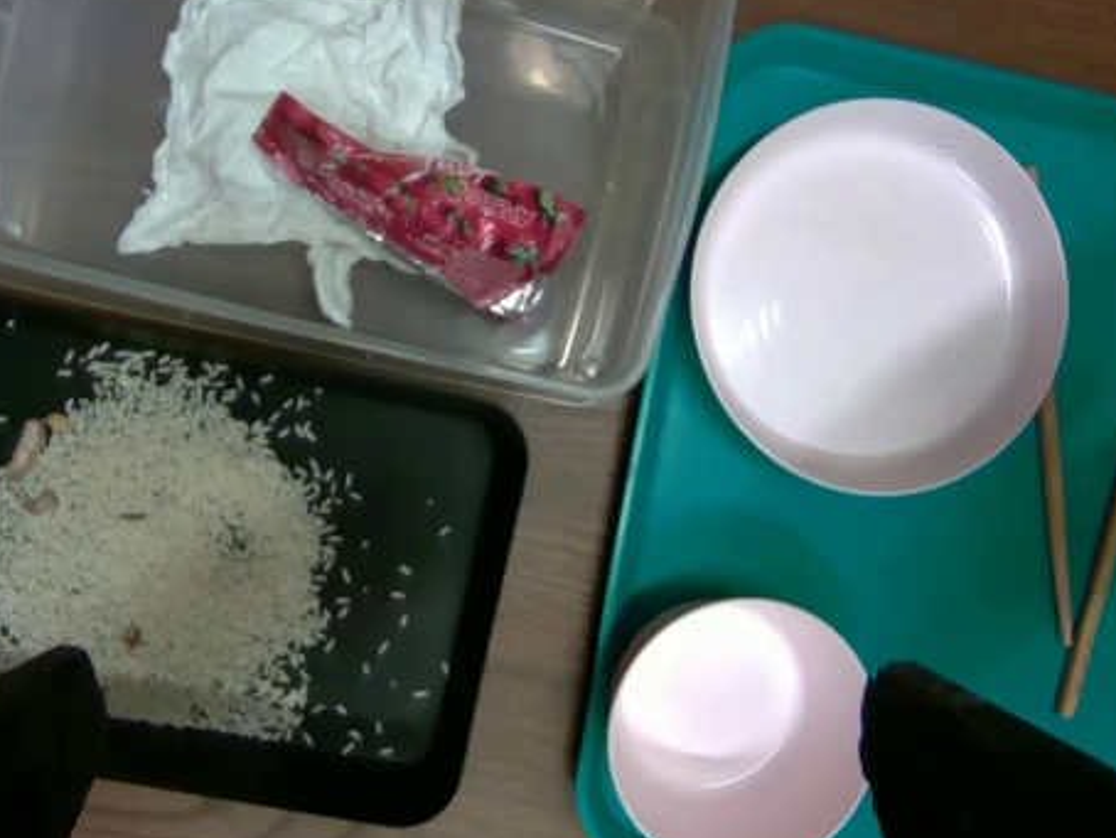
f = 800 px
> Is the white bowl at (881, 276) small enough across to fit a 90 mm opening? Yes or no?
No.
> Checking: how far is the red wrapper from my camera right now?
Roughly 337 mm from the viewpoint.
> Estimate depth: the white bowl at (881, 276).
The camera is 391 mm from the white bowl at (881, 276).
